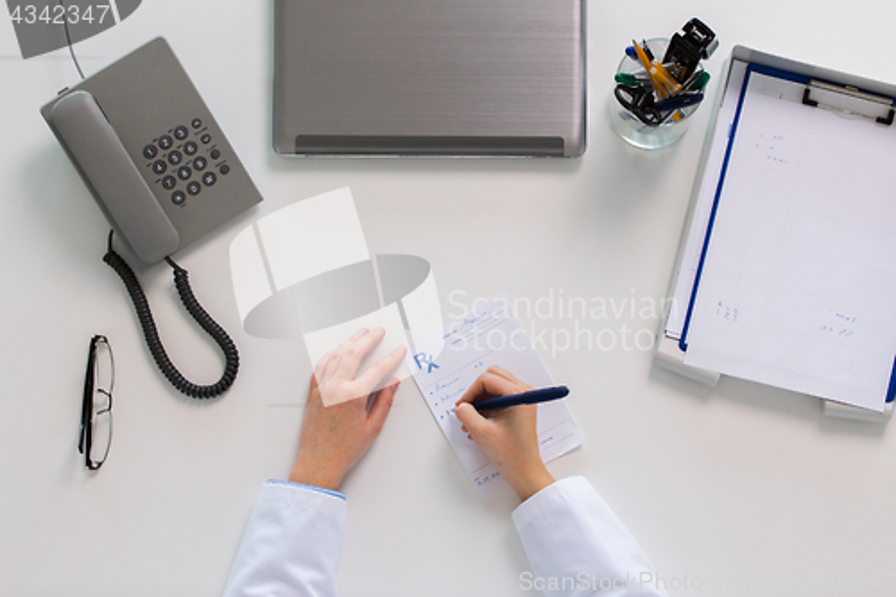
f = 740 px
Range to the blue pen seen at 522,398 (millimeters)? Roughly 716 mm.
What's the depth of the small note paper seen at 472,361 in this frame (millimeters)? Close to 770 mm.
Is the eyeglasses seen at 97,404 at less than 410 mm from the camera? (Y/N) N
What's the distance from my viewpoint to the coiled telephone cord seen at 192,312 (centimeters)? About 76.1 cm from the camera.
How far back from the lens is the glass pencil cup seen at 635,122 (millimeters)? Close to 771 mm.
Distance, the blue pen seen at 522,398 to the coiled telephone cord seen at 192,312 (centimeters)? It comes to 34.8 cm.
